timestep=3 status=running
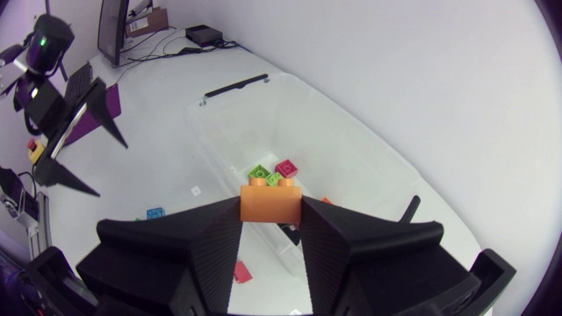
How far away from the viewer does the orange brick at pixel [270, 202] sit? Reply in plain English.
Relative to the camera, the orange brick at pixel [270, 202] sits at a depth of 9.7 centimetres.

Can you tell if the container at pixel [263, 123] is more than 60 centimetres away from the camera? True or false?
false

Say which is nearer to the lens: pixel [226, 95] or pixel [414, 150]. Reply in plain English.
For pixel [226, 95] versus pixel [414, 150], closer to the camera is pixel [226, 95].

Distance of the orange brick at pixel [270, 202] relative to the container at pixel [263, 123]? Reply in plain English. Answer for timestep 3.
distance from the container at pixel [263, 123] to the orange brick at pixel [270, 202] is roughly 26.9 centimetres

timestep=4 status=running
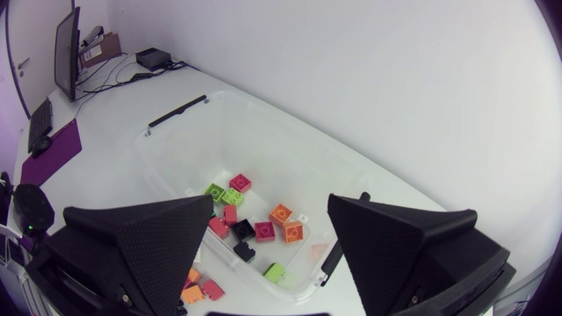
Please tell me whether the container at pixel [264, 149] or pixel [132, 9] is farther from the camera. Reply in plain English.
Of the container at pixel [264, 149] and pixel [132, 9], the one with the larger depth is pixel [132, 9].

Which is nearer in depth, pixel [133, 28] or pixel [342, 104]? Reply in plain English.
Comparing pixel [133, 28] with pixel [342, 104], the nearer to the camera is pixel [342, 104].

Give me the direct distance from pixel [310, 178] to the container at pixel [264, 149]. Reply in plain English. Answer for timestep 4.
Measured point to point, pixel [310, 178] and the container at pixel [264, 149] are 8.8 centimetres apart.

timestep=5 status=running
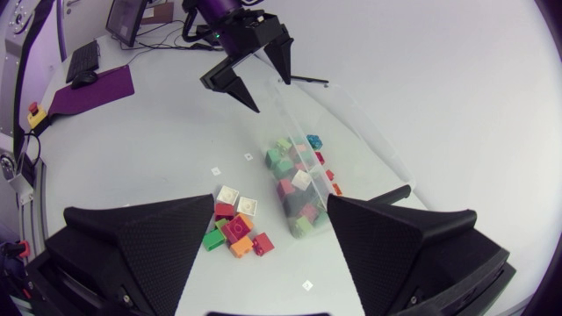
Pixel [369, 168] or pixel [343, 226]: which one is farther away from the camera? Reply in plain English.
When pixel [369, 168] and pixel [343, 226] are compared by camera distance, the farther is pixel [369, 168].

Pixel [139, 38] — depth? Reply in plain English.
From where the picture was taken, pixel [139, 38] is about 79.9 centimetres away.

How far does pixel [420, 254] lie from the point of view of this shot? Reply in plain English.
The distance between the camera and pixel [420, 254] comes out to 3.4 centimetres.

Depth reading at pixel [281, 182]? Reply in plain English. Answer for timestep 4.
From the look of it, pixel [281, 182] is 33.7 centimetres from the camera.

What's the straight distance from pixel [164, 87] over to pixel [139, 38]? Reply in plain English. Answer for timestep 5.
The vector from pixel [164, 87] to pixel [139, 38] has a length of 63.1 centimetres.

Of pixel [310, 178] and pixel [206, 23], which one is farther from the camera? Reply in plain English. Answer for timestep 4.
Of pixel [206, 23] and pixel [310, 178], the one farther from the camera is pixel [206, 23].

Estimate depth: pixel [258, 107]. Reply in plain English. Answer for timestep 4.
In camera coordinates, pixel [258, 107] has a depth of 30.5 centimetres.

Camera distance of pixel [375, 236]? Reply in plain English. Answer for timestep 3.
Pixel [375, 236] lies at roughly 4.3 centimetres from the camera.

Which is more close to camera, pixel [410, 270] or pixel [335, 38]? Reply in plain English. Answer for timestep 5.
From the camera's viewpoint, the closer of pixel [410, 270] and pixel [335, 38] is pixel [410, 270].

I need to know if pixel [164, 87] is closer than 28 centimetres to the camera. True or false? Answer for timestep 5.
false

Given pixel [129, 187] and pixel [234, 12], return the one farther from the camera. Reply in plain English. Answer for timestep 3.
Of pixel [129, 187] and pixel [234, 12], the one sitting further away is pixel [234, 12].

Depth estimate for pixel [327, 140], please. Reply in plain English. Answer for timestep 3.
Pixel [327, 140] sits 30.1 centimetres from the camera.

